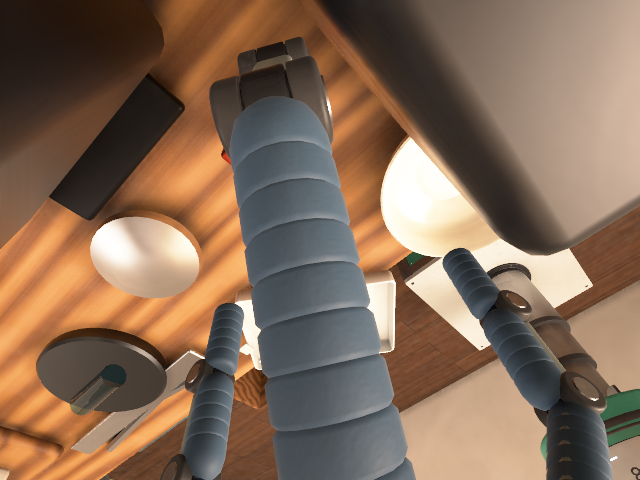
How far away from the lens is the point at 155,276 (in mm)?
430

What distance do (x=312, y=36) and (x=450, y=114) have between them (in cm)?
27.9

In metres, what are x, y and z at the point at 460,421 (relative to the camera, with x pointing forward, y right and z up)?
(2.020, 0.777, -1.004)

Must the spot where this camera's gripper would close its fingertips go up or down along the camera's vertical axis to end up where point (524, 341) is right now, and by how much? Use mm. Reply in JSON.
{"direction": "down", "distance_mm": 43}

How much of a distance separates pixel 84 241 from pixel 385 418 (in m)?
0.501

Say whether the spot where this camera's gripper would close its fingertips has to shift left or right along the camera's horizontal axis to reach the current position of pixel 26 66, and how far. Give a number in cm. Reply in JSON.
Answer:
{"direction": "left", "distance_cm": 11.6}

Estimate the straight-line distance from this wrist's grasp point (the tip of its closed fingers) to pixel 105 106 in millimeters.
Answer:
187

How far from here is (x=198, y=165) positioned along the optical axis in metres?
0.404

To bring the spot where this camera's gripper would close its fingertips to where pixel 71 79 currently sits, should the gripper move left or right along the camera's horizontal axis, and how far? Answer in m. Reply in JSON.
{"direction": "left", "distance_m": 0.117}

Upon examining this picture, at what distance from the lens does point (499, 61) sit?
0.345ft

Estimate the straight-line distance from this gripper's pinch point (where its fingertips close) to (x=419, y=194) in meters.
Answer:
0.293

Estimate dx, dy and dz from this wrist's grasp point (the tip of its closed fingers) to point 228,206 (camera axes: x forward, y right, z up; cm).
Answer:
(26.0, -11.2, 3.6)

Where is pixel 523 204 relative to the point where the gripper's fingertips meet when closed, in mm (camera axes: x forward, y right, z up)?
(-40, 73, 9)

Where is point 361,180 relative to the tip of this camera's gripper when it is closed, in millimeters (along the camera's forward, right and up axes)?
(256, 46, 66)

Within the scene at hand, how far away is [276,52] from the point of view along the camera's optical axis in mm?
91

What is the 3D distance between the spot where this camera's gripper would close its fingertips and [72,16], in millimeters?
173

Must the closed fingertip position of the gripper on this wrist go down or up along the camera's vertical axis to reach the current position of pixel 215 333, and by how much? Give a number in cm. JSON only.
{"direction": "down", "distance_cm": 5.0}

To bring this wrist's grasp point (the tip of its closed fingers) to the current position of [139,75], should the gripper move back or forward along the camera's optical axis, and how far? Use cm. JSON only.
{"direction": "forward", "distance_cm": 10.9}

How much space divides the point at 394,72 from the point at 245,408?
2.319 metres

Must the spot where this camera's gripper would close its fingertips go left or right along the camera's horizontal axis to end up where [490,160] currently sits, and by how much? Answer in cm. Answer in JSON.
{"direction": "right", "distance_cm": 5.5}
